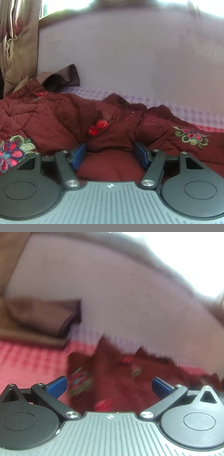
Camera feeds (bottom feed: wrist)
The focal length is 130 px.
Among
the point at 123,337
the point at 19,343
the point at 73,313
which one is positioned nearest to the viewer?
the point at 19,343

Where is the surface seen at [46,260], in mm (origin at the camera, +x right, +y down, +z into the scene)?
(-220, -284, 326)

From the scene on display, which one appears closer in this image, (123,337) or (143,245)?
(143,245)

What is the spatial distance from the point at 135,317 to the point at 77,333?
0.709ft

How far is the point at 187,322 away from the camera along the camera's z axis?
490 mm

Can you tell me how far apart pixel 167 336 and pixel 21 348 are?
0.52 metres

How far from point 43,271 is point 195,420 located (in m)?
0.50

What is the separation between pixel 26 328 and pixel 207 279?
2.605ft

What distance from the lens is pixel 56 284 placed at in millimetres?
373

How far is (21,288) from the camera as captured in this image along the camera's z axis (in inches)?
13.98

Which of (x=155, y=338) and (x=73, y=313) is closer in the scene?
(x=73, y=313)

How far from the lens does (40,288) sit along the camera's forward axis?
37.0 cm

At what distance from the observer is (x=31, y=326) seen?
314 millimetres

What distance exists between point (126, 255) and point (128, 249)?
0.078ft

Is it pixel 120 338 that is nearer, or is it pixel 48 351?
pixel 48 351

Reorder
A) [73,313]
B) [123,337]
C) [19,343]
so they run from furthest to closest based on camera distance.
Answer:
1. [123,337]
2. [73,313]
3. [19,343]

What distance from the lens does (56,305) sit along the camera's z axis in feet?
1.24

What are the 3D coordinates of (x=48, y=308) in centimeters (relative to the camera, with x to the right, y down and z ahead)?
(-19.2, -10.8, 35.0)

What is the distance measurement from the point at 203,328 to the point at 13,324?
77.3cm

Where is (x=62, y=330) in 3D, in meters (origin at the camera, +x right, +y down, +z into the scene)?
(-0.135, -0.038, 0.335)

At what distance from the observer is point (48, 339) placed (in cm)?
31.2

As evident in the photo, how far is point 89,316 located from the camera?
1.454 feet

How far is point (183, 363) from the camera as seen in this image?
587 mm
